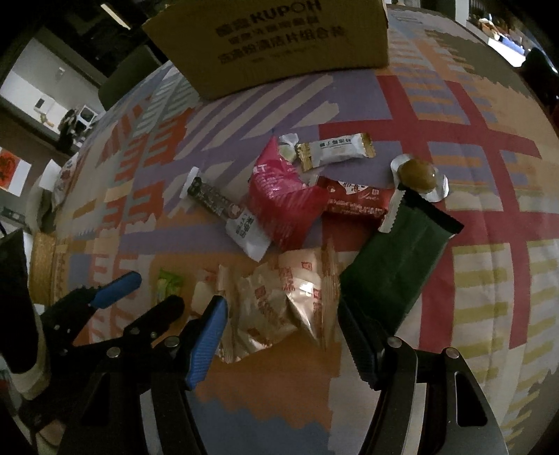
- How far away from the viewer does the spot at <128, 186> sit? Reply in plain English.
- Seen from the camera, the spot at <128, 186> lies at a depth of 0.25 meters.
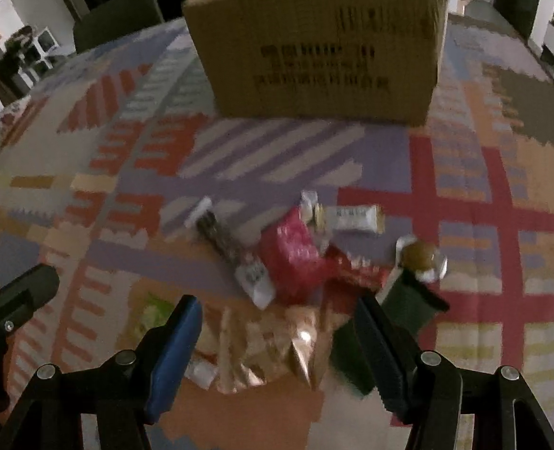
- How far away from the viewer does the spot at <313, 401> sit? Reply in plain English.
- Seen from the camera, the spot at <313, 401> lies at a depth of 0.18 meters.
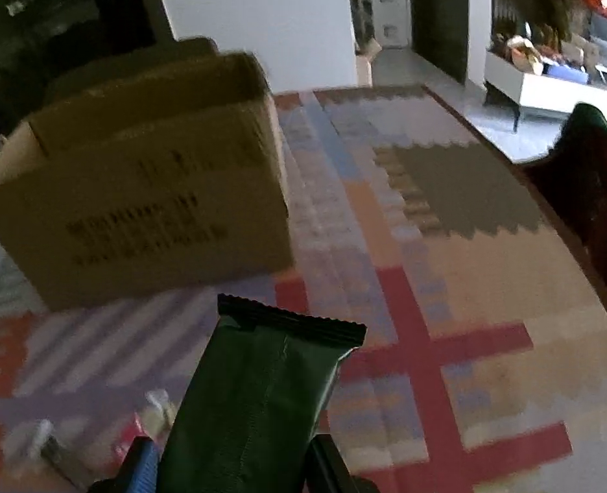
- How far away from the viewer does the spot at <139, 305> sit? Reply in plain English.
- Seen from the camera, the spot at <139, 305> lies at a depth of 0.32 meters.
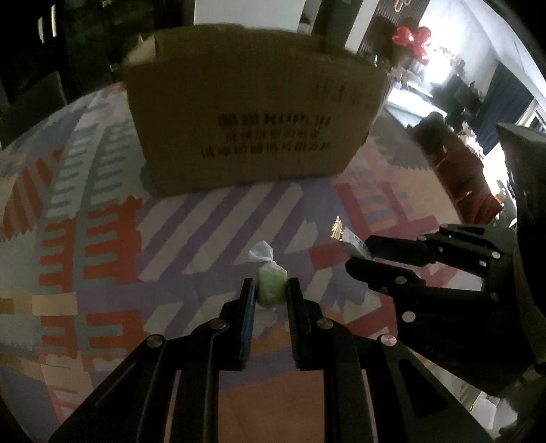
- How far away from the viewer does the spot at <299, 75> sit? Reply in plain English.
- Seen from the camera, the spot at <299, 75> lies at a depth of 0.12 meters.
